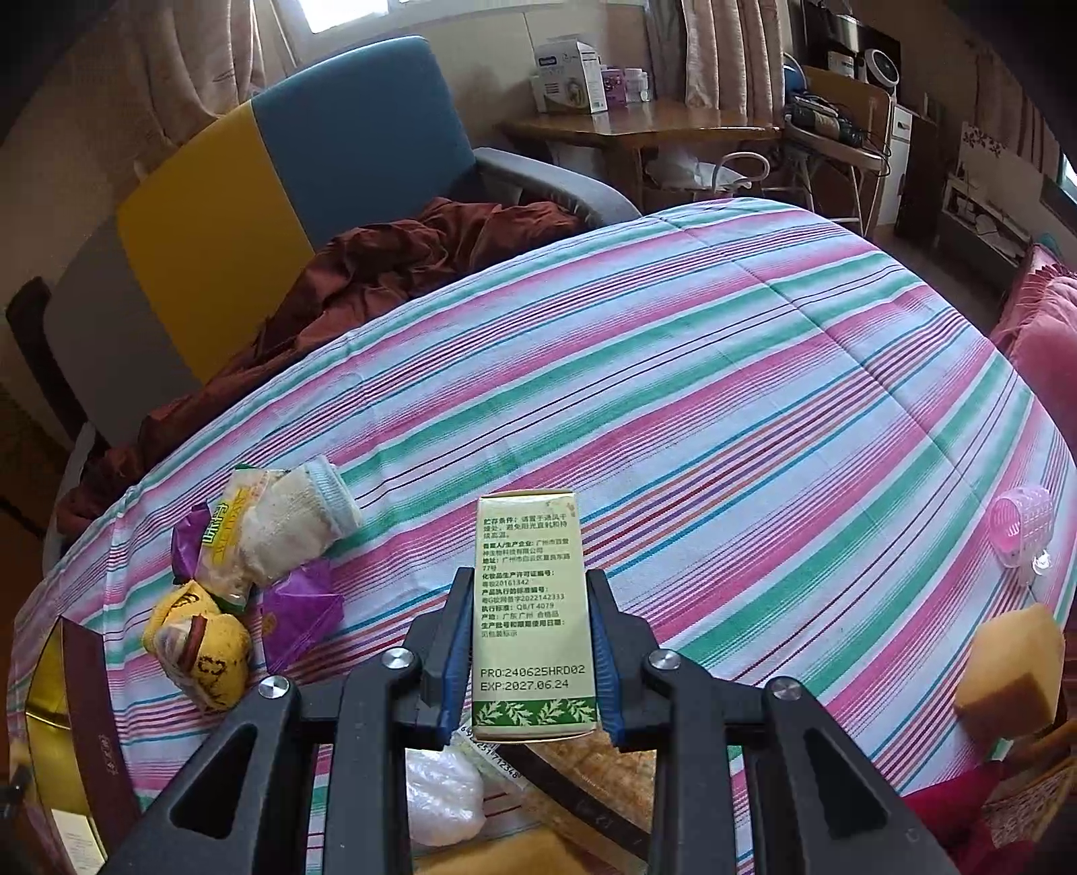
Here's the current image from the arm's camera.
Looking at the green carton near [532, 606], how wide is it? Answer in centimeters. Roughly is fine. 3 cm
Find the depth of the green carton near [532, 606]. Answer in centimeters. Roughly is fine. 10 cm
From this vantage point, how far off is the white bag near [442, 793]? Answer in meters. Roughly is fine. 0.11 m
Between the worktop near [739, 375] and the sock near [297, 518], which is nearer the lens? The sock
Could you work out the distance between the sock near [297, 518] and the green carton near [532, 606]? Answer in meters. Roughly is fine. 0.15 m
